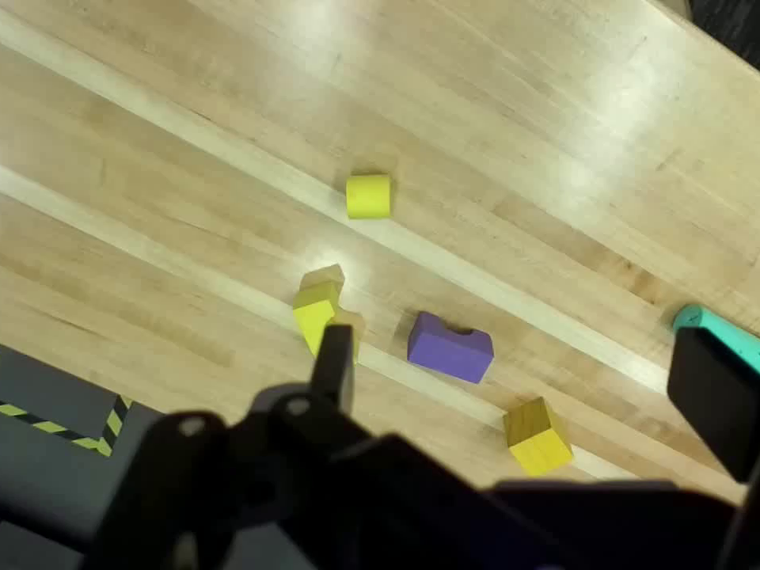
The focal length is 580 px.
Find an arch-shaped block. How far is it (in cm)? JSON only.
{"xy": [451, 349], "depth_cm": 54.9}
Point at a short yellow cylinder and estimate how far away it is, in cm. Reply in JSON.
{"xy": [368, 195], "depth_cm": 48.0}
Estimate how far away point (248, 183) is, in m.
0.51
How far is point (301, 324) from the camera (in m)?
0.54
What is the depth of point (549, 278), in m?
0.56
